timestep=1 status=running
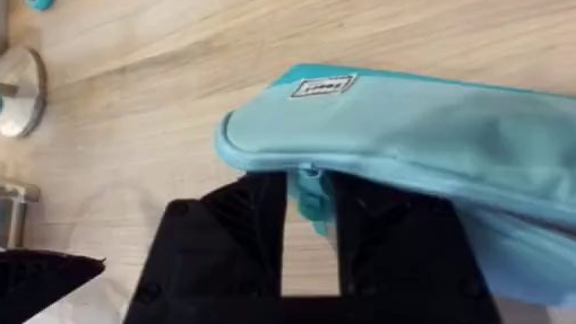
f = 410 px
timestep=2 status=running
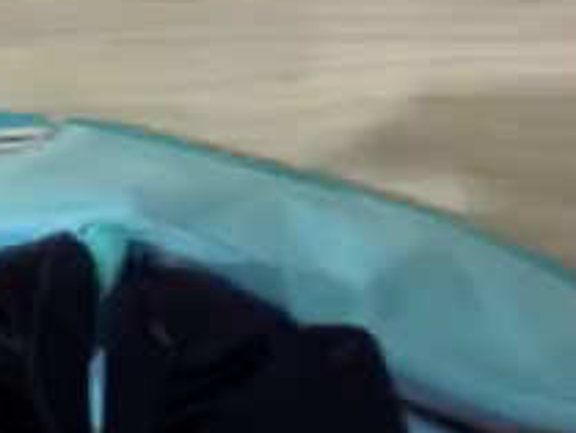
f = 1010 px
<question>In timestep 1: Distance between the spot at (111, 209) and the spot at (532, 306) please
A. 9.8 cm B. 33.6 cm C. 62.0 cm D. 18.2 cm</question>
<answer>B.</answer>
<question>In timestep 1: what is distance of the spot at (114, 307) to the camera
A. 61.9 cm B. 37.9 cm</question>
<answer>B.</answer>
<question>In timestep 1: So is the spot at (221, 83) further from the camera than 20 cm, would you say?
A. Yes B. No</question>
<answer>A.</answer>
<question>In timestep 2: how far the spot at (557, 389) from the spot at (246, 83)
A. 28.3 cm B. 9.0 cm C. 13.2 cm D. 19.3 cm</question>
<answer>C.</answer>
